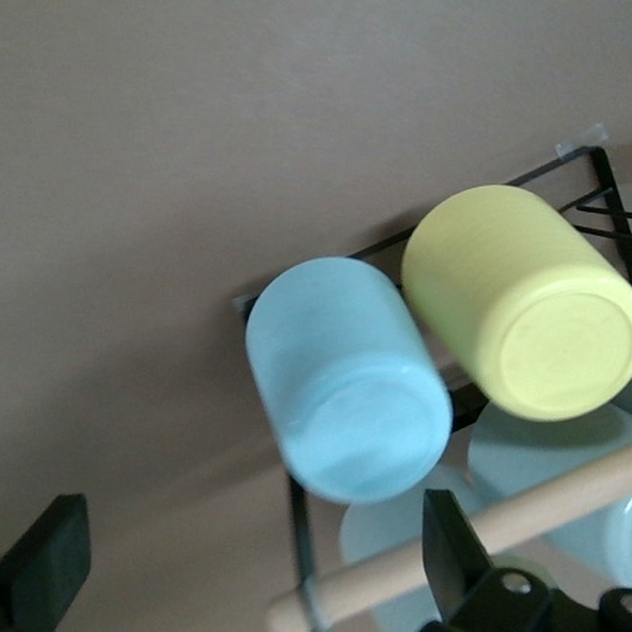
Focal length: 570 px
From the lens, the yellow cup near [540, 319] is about 18.0 cm away.
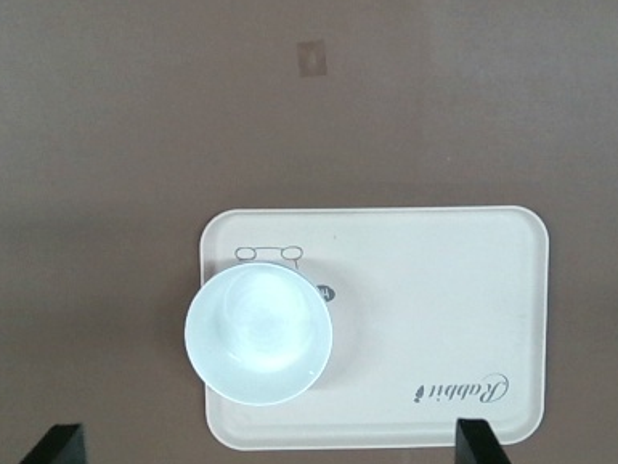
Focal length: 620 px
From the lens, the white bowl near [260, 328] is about 54.4 cm away.
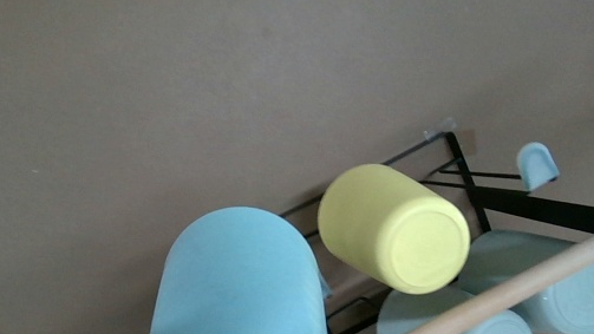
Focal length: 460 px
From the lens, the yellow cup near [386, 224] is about 25.3 cm away.
